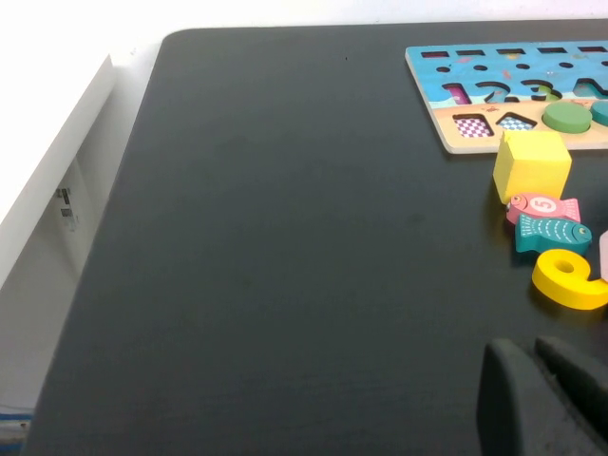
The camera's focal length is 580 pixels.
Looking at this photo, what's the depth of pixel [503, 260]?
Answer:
34.6 cm or so.
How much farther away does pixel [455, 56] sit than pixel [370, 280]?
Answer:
23.5 cm behind.
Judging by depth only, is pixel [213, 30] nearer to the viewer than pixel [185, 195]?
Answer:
Nope.
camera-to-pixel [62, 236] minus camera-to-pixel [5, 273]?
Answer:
Pixel [62, 236] is farther by 35.0 cm.
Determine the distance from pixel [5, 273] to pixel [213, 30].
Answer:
I get 35.4 cm.
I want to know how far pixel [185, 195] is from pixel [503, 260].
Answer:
Estimated: 20.9 cm.
